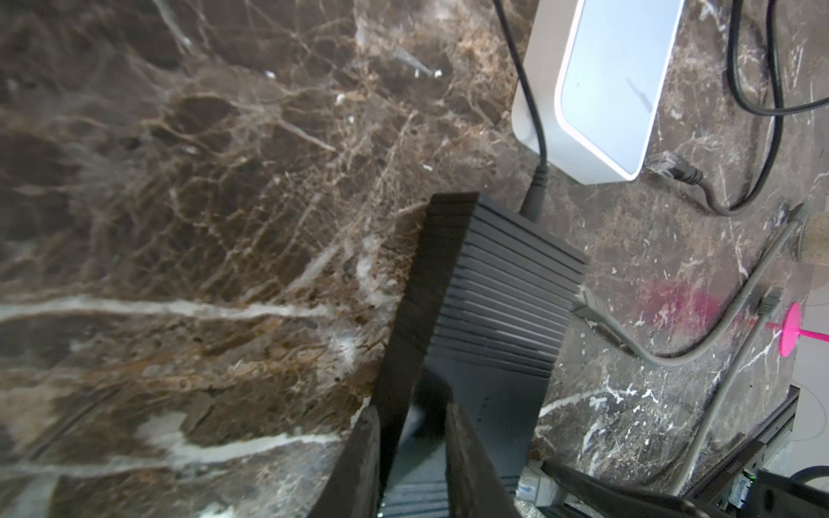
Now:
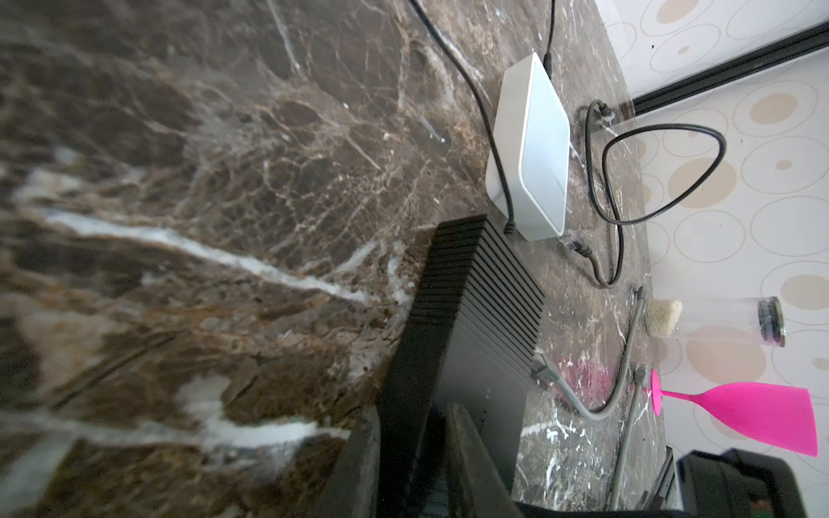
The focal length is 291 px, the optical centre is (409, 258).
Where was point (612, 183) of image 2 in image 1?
[784, 39]
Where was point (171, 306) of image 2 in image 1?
[107, 364]
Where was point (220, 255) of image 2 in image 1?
[144, 306]
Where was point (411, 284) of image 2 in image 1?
[392, 282]
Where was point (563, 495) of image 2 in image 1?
[605, 454]
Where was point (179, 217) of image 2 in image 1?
[88, 280]
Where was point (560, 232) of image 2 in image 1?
[631, 169]
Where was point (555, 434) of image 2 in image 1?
[602, 400]
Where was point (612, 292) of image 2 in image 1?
[740, 218]
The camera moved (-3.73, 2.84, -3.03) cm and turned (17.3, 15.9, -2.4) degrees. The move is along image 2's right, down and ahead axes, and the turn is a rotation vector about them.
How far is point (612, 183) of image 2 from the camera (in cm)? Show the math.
Match in image 1: (784, 39)
Lens distortion: small, but non-square pixels can throw off triangulation
Depth by eye ≈ 43.1 cm
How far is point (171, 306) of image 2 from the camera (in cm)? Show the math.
Match in image 1: (107, 364)
Lens distortion: small
With the camera's turn undone = (107, 364) rotated by (-17.3, -15.9, 2.4) degrees = (-284, 557)
Parallax in x = -284 − 171 = -455 px
Pixels from centre = -284 − 409 = -693 px
Depth = (focal length × move right − pixels from centre × move ahead) / parallax = (291 × (-3.73) − (-693) × (-3.03)) / (-455) = (-1085.43 − 2099.79) / (-455) = -3185.22 / (-455) = 7.0 cm
